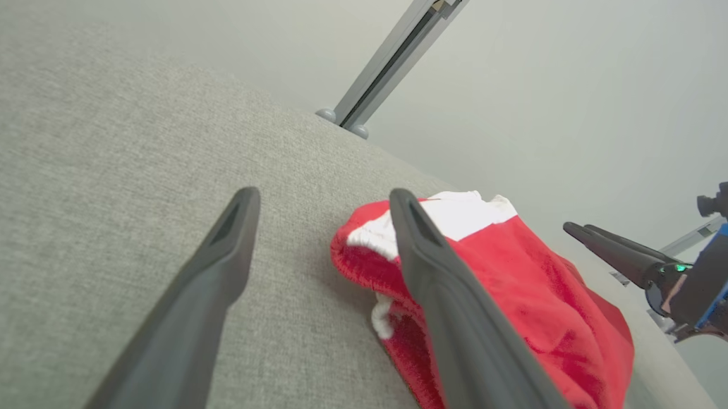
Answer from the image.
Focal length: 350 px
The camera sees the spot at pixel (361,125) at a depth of 64 cm.
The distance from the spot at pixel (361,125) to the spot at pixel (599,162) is 54 cm.
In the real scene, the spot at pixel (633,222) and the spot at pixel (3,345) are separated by 117 cm, point to point.
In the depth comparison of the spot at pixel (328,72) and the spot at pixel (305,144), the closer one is the spot at pixel (305,144).
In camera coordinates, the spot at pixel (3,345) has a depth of 8 cm.
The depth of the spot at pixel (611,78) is 63 cm.
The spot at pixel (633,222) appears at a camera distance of 94 cm.
